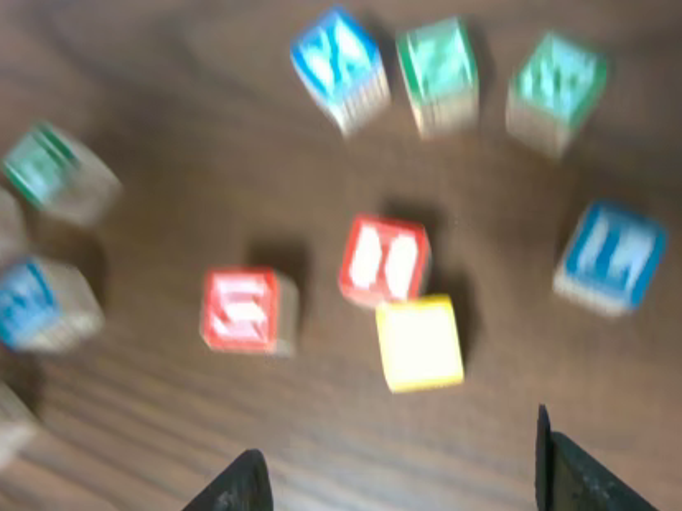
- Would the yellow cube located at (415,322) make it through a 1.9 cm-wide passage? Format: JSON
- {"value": false}
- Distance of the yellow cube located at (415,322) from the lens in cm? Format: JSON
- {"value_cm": 21.0}
